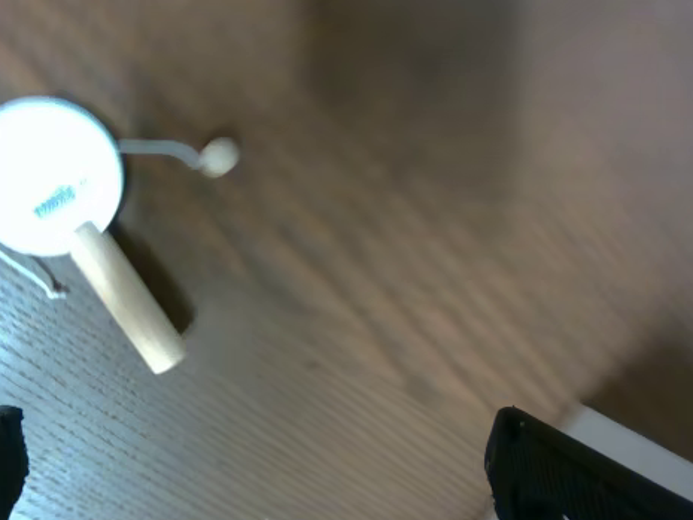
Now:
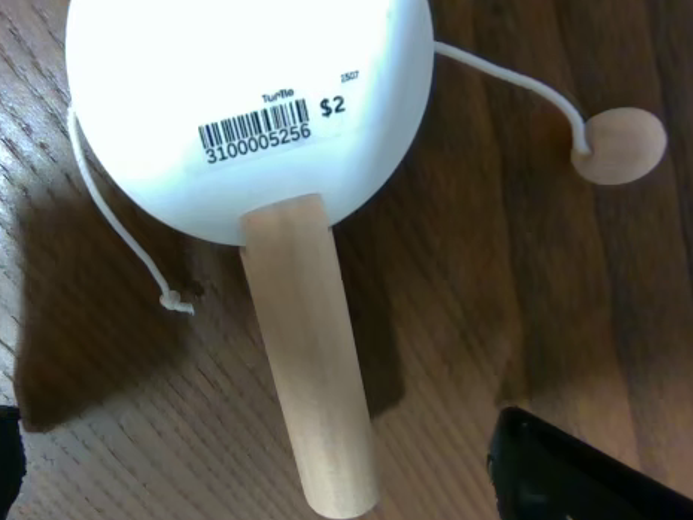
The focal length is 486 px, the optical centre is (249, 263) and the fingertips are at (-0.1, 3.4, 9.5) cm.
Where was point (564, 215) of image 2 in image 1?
[217, 194]
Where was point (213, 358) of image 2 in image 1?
[87, 321]
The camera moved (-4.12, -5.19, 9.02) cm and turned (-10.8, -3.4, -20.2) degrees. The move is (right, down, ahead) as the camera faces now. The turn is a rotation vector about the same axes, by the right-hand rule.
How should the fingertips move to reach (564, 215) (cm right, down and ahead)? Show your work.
Match in image 1: (217, 194)
Lens distortion: small
Corrected for the turn = (217, 194) rotated by (10.8, 3.4, 20.2) degrees = (288, 97)
Parallax in x = 288 - 564 = -276 px
Pixels from centre = 288 - 249 = 39 px
Depth = (focal length * move right - pixels from centre * move ahead) / parallax = (486 * (-4.12) - 39 * 9.02) / (-276) = (-2002.32 - 351.78) / (-276) = -2354.1 / (-276) = 8.5 cm
Right of the camera = (x - centre x) * depth / focal length = (564 - 249) * 8.5 / 486 = 5.5 cm
Down from the camera = (y - centre y) * depth / focal length = (215 - 263) * 8.5 / 486 = -0.8 cm
Offset = (right, down, depth) - fingertips = (5.5, -0.8, 8.5) - (-0.1, 3.4, 9.5) = (5.6, -4.2, -1.0) cm
Would closing now pinch that exact spot? no
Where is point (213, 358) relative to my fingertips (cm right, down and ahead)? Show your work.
Match in image 1: (87, 321)
Lens distortion: small
Corrected for the turn = (87, 321) rotated by (10.8, 3.4, 20.2) degrees = (123, 177)
Parallax in y = 177 - 358 = -181 px
Pixels from centre = 177 - 263 = -86 px
Depth = (focal length * move down - pixels from centre * move ahead) / parallax = (486 * (-5.19) - (-86) * 9.02) / (-181) = (-2522.34 - (-775.72)) / (-181) = -1746.62 / (-181) = 9.6 cm
Right of the camera = (x - centre x) * depth / focal length = (213 - 249) * 9.6 / 486 = -0.7 cm
Down from the camera = (y - centre y) * depth / focal length = (358 - 263) * 9.6 / 486 = 1.9 cm
Offset = (right, down, depth) - fingertips = (-0.7, 1.9, 9.6) - (-0.1, 3.4, 9.5) = (-0.6, -1.5, 0.1) cm
Would closing now pinch that exact spot? maybe
